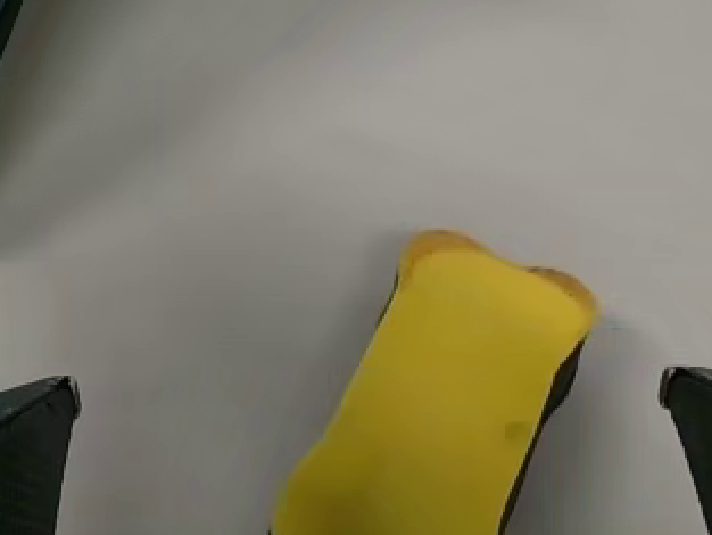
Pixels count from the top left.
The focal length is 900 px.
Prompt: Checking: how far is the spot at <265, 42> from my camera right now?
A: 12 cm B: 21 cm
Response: B

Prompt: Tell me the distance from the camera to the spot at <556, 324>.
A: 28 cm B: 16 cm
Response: B

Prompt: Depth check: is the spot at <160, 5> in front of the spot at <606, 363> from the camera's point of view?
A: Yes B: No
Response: B

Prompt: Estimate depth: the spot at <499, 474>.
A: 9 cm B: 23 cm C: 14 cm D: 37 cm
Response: C

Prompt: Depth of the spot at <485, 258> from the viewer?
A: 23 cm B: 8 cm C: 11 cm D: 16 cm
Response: D

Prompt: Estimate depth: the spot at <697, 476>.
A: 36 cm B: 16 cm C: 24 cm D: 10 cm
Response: D

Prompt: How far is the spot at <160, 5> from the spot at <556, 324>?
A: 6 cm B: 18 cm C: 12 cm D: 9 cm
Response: C

